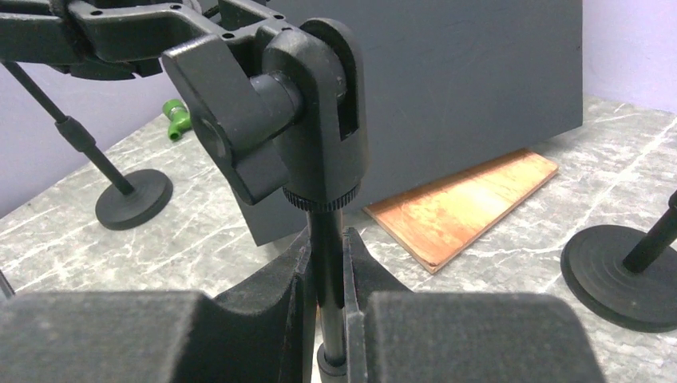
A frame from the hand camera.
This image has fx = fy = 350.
How far ahead of the fingertips is the stand @ [619, 261], measured along the gripper's pointing direction? Report lengths in centimetres. Number only.
8.1
For alignment with the stand @ [619, 261], what lateral step should the arm take? Report lengths in centimetres. Number only. Count right as positive.
+27.3
